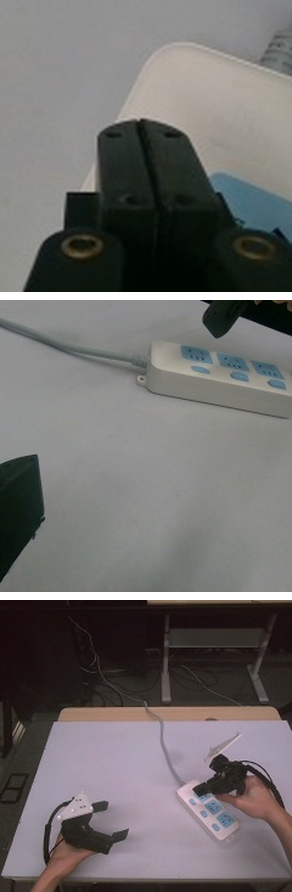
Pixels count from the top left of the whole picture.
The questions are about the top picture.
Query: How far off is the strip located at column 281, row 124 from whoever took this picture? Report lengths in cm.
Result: 14.4 cm
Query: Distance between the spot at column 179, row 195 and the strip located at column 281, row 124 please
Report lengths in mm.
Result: 76 mm
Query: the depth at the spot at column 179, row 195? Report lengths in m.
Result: 0.076 m
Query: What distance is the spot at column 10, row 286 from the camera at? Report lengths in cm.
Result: 17.1 cm
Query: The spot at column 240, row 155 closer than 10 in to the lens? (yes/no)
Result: Yes
